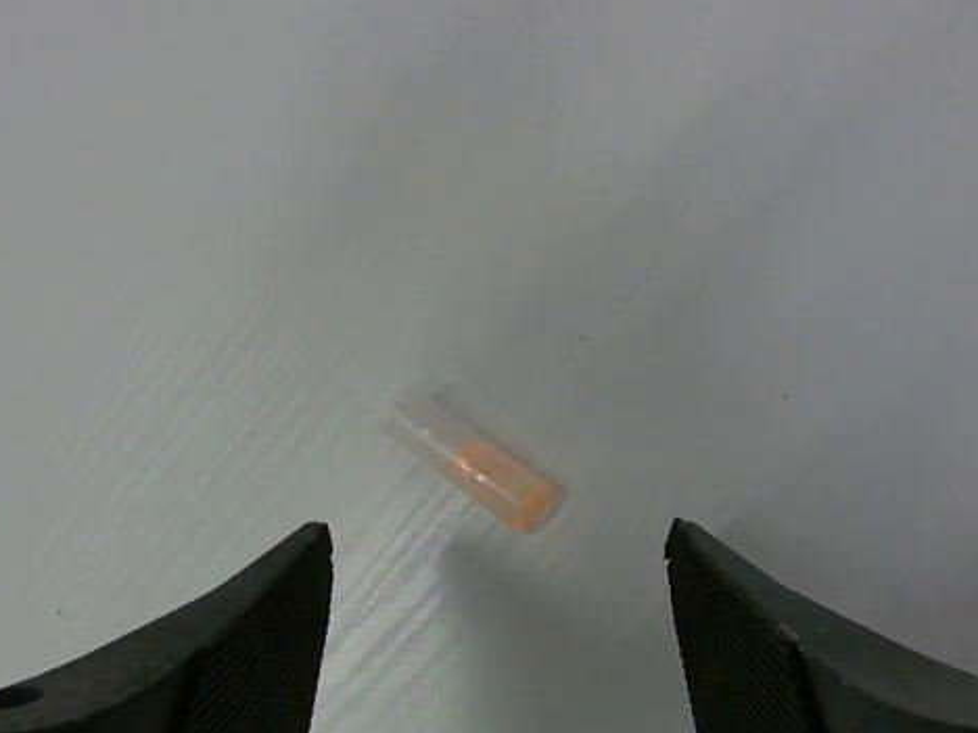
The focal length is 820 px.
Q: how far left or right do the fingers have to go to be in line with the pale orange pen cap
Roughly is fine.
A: Left by 6 mm.
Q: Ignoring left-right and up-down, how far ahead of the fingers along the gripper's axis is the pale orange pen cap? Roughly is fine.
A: 34 mm.
